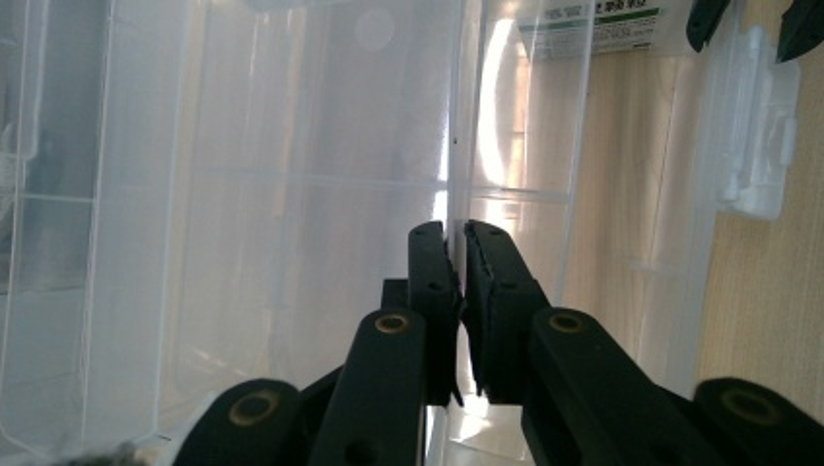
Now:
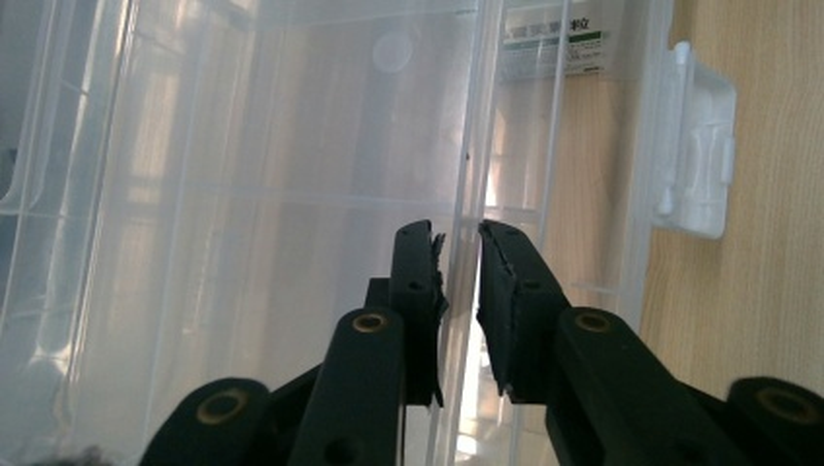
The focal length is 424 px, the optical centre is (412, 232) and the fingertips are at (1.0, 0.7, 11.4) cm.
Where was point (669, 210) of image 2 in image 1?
[735, 196]
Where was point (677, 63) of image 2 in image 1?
[750, 47]
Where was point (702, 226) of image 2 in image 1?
[758, 209]
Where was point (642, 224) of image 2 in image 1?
[705, 210]
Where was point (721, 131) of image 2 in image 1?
[783, 112]
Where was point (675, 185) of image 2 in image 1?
[742, 171]
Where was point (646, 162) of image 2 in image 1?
[711, 148]
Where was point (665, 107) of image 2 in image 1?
[734, 93]
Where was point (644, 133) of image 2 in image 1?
[710, 118]
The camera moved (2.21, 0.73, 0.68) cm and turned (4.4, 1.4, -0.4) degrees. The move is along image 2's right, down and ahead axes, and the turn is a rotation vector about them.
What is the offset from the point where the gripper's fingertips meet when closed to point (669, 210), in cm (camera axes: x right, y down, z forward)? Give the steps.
Same point in image 1: (735, 196)
Lens distortion: small
With the camera's turn undone = (735, 196) rotated by (-4.4, -1.4, 0.4) degrees = (718, 231)
Parallax in x = 718 - 669 = 49 px
Pixels from centre = 718 - 412 = 306 px
Depth = (focal length * move right - pixels from centre * move ahead) / parallax = (424 * 2.21 - 306 * 0.68) / 49 = (937.04 - 208.08) / 49 = 728.96 / 49 = 14.9 cm
Right of the camera = (x - centre x) * depth / focal length = (669 - 412) * 14.9 / 424 = 9.0 cm
Down from the camera = (y - centre y) * depth / focal length = (210 - 232) * 14.9 / 424 = -0.8 cm
From the fingertips = (right, down, depth) - fingertips = (9.0, -0.8, 14.9) - (1.0, 0.7, 11.4) = (8.0, -1.5, 3.5) cm
If I closed now, would that point be between the fingertips? no
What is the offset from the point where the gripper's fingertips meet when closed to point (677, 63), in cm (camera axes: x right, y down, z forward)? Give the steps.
Same point in image 1: (750, 47)
Lens distortion: small
With the camera's turn undone = (750, 47) rotated by (-4.4, -1.4, 0.4) degrees = (725, 90)
Parallax in x = 725 - 677 = 48 px
Pixels from centre = 725 - 412 = 313 px
Depth = (focal length * move right - pixels from centre * move ahead) / parallax = (424 * 2.21 - 313 * 0.68) / 48 = (937.04 - 212.84) / 48 = 724.2 / 48 = 15.1 cm
Right of the camera = (x - centre x) * depth / focal length = (677 - 412) * 15.1 / 424 = 9.4 cm
Down from the camera = (y - centre y) * depth / focal length = (63 - 232) * 15.1 / 424 = -6.0 cm
From the fingertips = (right, down, depth) - fingertips = (9.4, -6.0, 15.1) - (1.0, 0.7, 11.4) = (8.4, -6.7, 3.7) cm
If I closed now, would that point be between the fingertips? no
